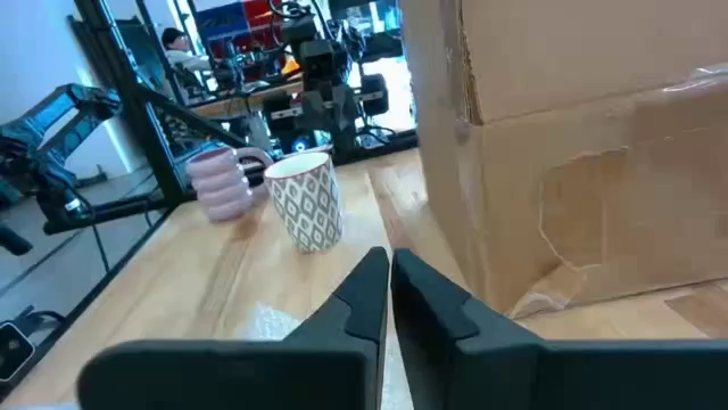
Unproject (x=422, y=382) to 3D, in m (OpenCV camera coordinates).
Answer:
(0.012, 0.035, 0.073)

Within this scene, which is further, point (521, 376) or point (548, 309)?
point (548, 309)

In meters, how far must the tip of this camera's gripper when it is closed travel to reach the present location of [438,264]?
0.259

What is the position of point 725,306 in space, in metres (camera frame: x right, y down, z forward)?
(0.245, 0.068, 0.247)

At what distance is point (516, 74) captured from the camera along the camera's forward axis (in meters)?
0.210

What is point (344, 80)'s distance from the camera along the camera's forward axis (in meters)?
0.562

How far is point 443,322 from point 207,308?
388mm

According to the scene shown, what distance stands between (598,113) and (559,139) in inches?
1.00

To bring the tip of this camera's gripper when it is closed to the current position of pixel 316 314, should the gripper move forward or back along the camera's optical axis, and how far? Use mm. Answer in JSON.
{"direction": "back", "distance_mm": 44}

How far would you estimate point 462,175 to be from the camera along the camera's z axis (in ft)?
0.898

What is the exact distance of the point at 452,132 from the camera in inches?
10.82

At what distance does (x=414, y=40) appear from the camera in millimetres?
329

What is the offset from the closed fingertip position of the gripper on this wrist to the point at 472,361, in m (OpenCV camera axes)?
(0.004, 0.002, -0.060)

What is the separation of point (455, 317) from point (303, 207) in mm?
337

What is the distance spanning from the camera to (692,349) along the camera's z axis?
0.035 meters

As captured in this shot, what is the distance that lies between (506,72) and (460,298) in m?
0.178

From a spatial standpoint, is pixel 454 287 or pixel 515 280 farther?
pixel 515 280

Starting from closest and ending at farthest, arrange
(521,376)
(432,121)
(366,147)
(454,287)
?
(521,376)
(454,287)
(432,121)
(366,147)

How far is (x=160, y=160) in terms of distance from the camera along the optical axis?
2.139 feet

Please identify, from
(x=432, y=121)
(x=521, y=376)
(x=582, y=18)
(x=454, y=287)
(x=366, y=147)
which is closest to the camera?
(x=521, y=376)

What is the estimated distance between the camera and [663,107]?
211 mm

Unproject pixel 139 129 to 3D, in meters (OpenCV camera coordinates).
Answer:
(-0.385, -0.132, 0.630)

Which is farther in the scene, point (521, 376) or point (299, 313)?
point (299, 313)

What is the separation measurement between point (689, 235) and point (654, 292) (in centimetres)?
5.1

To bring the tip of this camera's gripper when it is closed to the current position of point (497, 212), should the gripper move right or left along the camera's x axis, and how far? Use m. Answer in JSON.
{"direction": "right", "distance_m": 0.077}

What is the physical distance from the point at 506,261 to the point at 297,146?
41.0cm

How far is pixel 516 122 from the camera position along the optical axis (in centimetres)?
21.9
